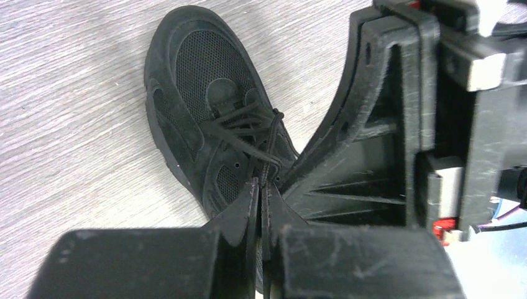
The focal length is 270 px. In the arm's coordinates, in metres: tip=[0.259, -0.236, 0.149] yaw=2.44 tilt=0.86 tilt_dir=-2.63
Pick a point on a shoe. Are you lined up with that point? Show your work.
Shoe: pixel (222, 139)
Going straight down, the gripper lands at: (230, 169)
Gap right in the image: about -0.005 m
Gap up in the image: about 0.022 m
Image right, in the arm's axes = (cos(yaw), sin(yaw)) = (cos(2.44), sin(2.44)) = (-0.764, 0.645)
Image up, in the arm's axes = (-sin(yaw), cos(yaw)) = (-0.645, -0.764)
Move = gap right * image right + gap up * image up = -0.005 * (-0.764, 0.645) + 0.022 * (-0.645, -0.764) = (-0.010, -0.020) m
Goal = tip + move = (0.259, -0.236) + (-0.010, -0.020) = (0.249, -0.256) m
Distance to move = sqrt((-0.010)^2 + (-0.020)^2) = 0.022 m
Lined up (within 0.02 m)? 0.022 >= 0.02, so no
